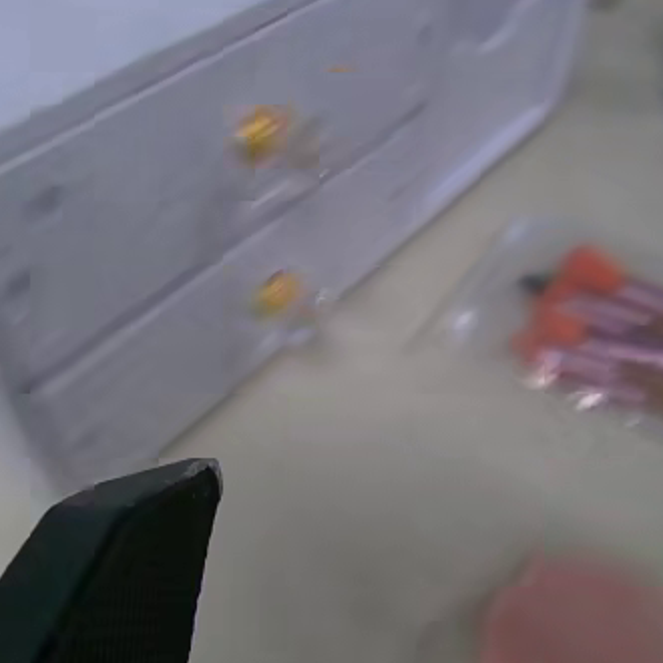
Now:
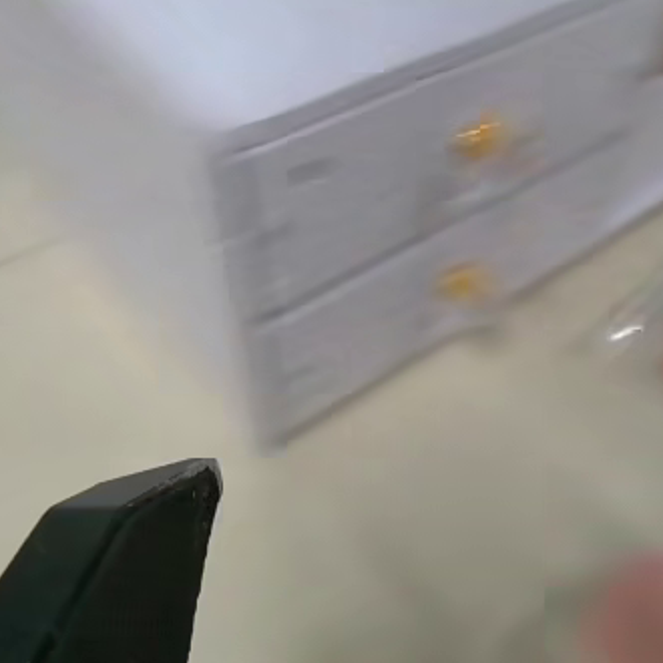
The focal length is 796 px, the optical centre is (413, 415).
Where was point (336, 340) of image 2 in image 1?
[137, 389]
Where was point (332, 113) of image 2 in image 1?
[64, 124]
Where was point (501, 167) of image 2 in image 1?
[295, 162]
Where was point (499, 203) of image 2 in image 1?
[301, 203]
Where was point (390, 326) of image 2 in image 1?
[201, 360]
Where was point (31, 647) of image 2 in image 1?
on the gripper
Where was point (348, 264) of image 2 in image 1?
[130, 300]
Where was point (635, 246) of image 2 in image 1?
[460, 226]
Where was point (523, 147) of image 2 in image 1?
[316, 136]
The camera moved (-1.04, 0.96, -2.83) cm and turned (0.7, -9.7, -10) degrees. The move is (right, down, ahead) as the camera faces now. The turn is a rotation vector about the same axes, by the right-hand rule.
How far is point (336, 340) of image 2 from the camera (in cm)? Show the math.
Match in image 1: (137, 389)
Lens distortion: small
Corrected for the turn = (137, 389) rotated by (-0.7, 9.7, 10) degrees = (288, 365)
Parallax in x = 288 - 336 = -48 px
Pixels from centre = 288 - 413 = -125 px
Depth = (focal length × move right - pixels from centre × move ahead) / parallax = (796 × (-1.04) - (-125) × (-2.83)) / (-48) = (-827.84 - 353.75) / (-48) = -1181.59 / (-48) = 24.6 cm
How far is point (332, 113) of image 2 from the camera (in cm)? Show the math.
Match in image 1: (64, 124)
Lens distortion: small
Corrected for the turn = (64, 124) rotated by (-0.7, 9.7, 10) degrees = (266, 108)
Parallax in x = 266 - 332 = -66 px
Pixels from centre = 266 - 413 = -147 px
Depth = (focal length × move right - pixels from centre × move ahead) / parallax = (796 × (-1.04) - (-147) × (-2.83)) / (-66) = (-827.84 - 416.01) / (-66) = -1243.85 / (-66) = 18.8 cm
